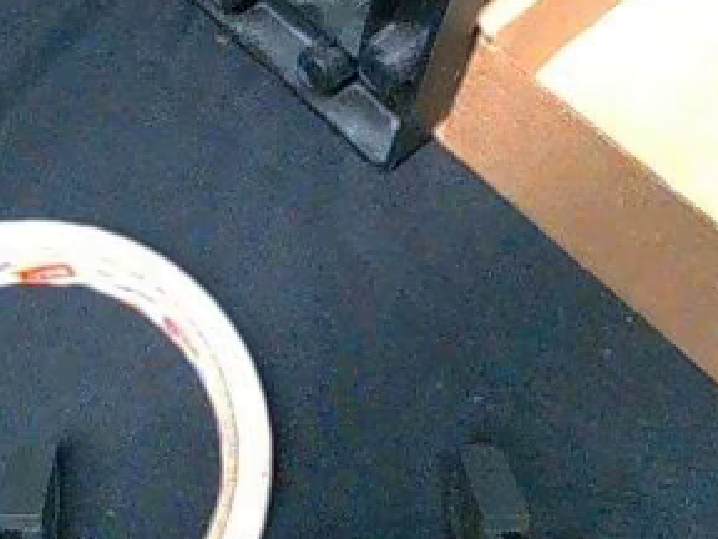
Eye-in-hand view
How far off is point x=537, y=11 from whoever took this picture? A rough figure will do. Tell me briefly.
0.20 meters or so.

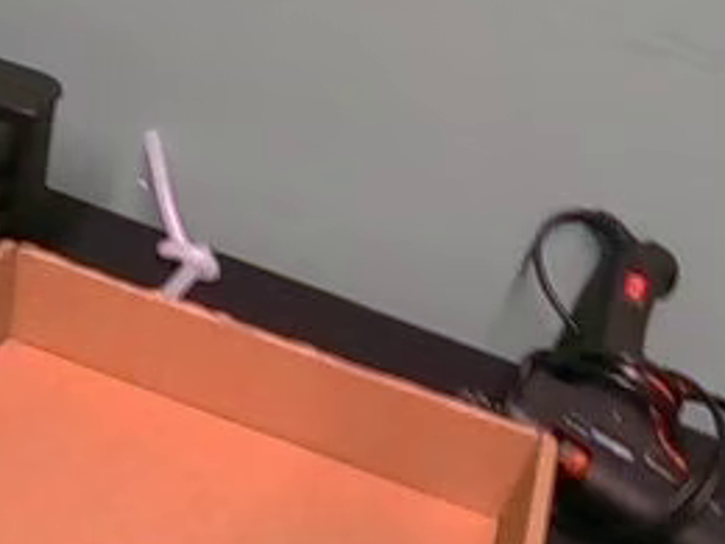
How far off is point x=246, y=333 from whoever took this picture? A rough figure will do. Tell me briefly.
0.37 meters or so.

